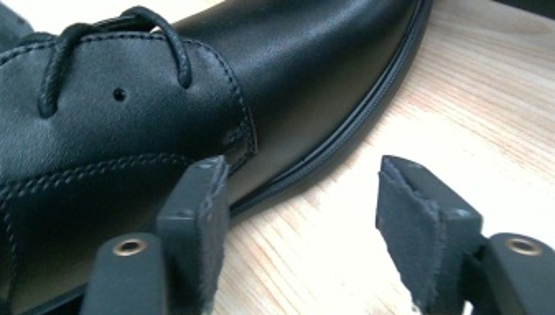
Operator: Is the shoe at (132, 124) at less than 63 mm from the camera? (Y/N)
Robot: N
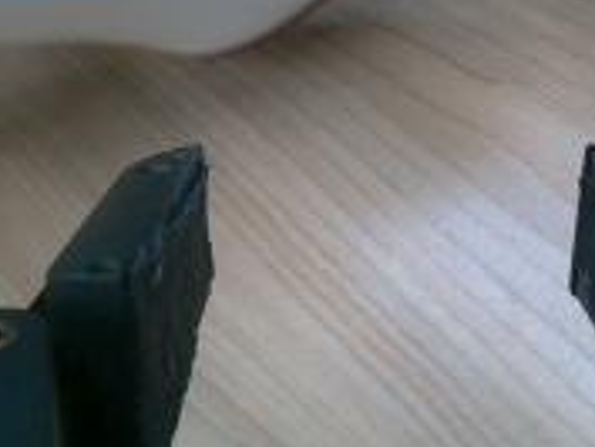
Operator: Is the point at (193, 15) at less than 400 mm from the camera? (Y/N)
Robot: Y
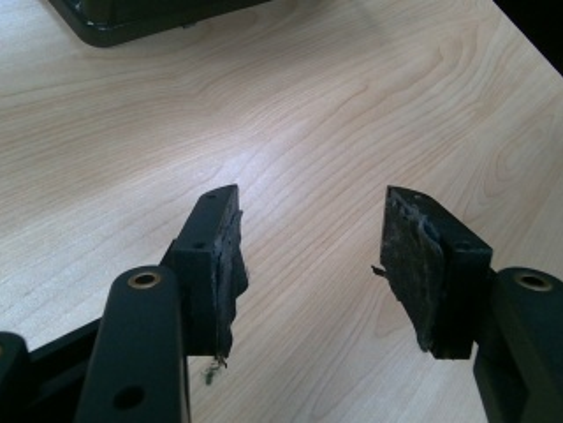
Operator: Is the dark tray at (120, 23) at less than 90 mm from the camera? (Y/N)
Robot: N
